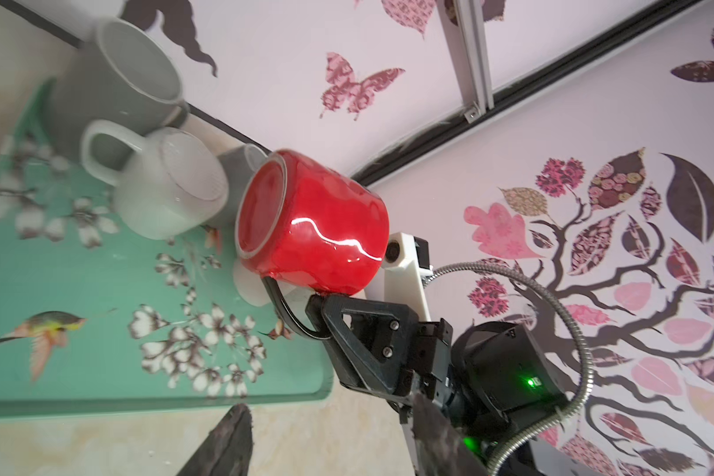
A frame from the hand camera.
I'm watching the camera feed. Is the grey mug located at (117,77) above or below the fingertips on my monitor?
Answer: In the image, the grey mug located at (117,77) is above the fingertips.
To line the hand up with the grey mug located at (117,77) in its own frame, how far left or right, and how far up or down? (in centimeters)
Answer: In the gripper frame, pointing the fingers straight at the grey mug located at (117,77) calls for a shift of 17.3cm to the left and 10.0cm up.
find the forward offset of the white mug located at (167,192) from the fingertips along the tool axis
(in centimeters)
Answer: The fingertips would draw level with the white mug located at (167,192) after a forward move of 21.2cm.
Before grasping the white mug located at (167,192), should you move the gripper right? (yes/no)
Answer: no
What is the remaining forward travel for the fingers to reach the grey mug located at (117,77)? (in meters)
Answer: The axial distance from the jaws to the grey mug located at (117,77) is 0.214m.
